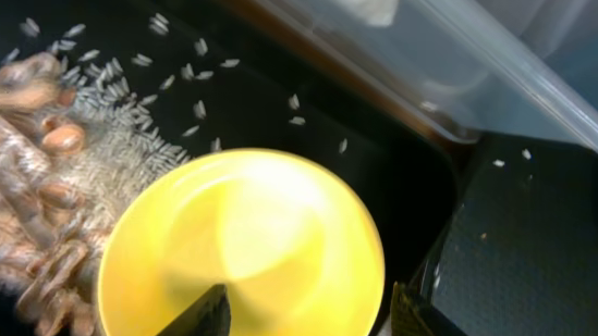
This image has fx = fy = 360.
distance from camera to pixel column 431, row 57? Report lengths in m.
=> 0.194 meters, roughly.
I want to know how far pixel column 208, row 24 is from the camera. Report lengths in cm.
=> It's 17.7 centimeters away.
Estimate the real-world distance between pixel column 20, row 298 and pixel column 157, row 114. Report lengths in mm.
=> That's roughly 108 millimeters.
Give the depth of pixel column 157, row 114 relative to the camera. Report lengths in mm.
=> Approximately 179 millimeters.
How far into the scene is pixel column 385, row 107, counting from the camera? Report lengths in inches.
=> Somewhere near 7.7 inches.
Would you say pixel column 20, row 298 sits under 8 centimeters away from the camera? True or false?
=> false
